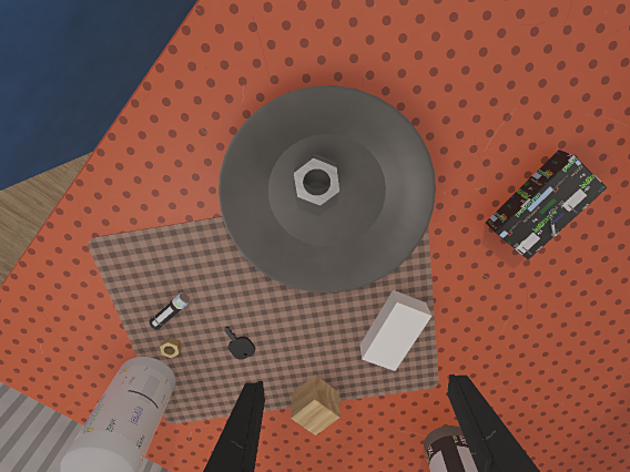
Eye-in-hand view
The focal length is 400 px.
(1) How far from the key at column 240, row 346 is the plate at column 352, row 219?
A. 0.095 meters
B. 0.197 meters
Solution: B. 0.197 meters
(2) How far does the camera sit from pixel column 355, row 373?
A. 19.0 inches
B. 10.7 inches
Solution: A. 19.0 inches
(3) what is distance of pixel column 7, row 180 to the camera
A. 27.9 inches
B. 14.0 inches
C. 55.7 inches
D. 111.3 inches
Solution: A. 27.9 inches
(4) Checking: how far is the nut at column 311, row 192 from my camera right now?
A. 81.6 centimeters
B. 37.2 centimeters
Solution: B. 37.2 centimeters
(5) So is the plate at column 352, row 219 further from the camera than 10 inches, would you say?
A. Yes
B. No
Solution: A. Yes
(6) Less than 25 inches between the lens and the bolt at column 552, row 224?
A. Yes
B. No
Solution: A. Yes
